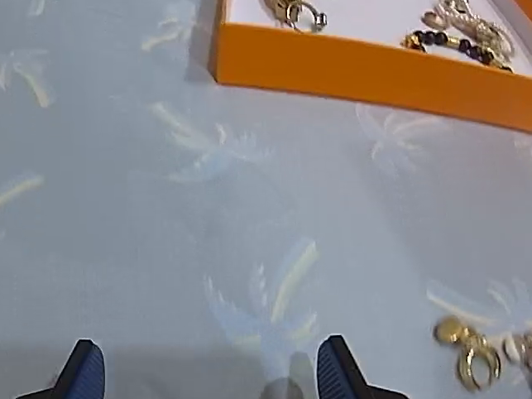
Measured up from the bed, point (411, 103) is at 0 mm.
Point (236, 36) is 25 mm above the bed.
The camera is 133 mm above the bed.
